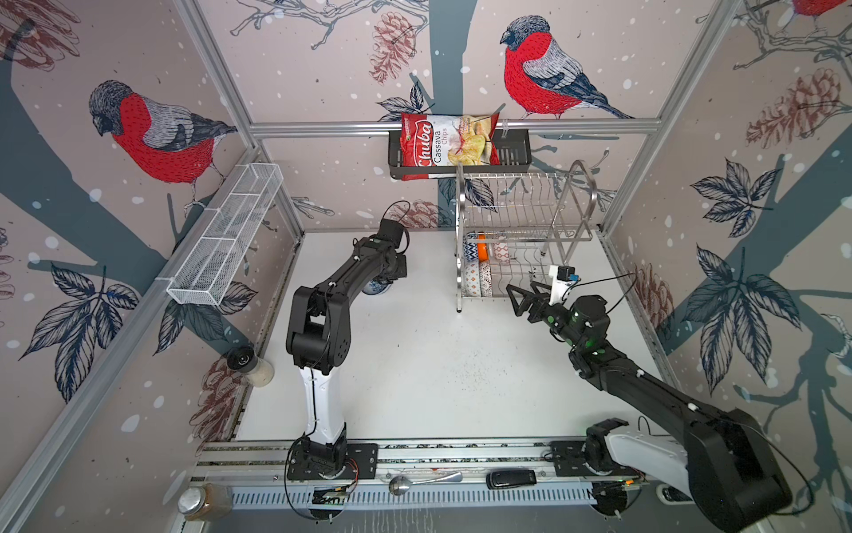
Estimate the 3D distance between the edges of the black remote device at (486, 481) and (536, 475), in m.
0.113
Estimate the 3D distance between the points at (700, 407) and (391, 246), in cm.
61.5
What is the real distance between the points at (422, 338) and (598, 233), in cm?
81.4
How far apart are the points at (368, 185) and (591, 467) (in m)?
1.028
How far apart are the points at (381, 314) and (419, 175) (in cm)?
43.7
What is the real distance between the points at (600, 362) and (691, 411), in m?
0.161
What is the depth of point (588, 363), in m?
0.633
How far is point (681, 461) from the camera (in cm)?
48.2
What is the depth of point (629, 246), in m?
1.154
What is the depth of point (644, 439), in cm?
57.7
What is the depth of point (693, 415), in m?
0.456
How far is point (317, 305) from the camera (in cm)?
57.8
